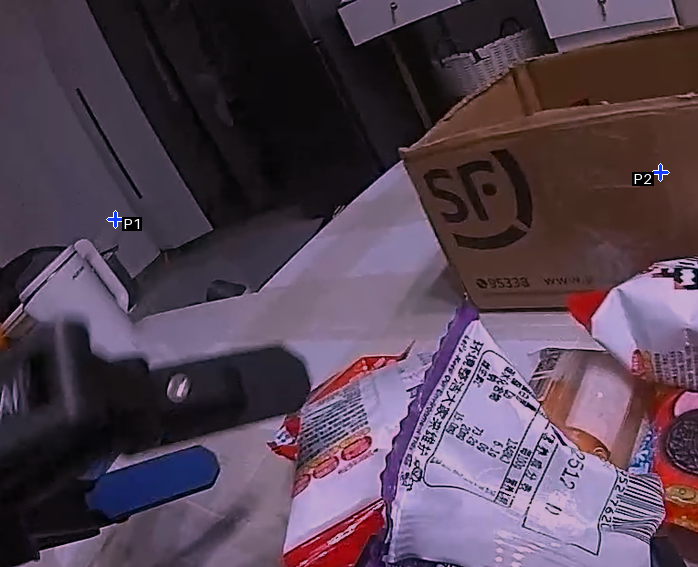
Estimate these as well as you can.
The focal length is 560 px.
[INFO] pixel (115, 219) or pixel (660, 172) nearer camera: pixel (660, 172)
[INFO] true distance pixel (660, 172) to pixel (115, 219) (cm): 393.5
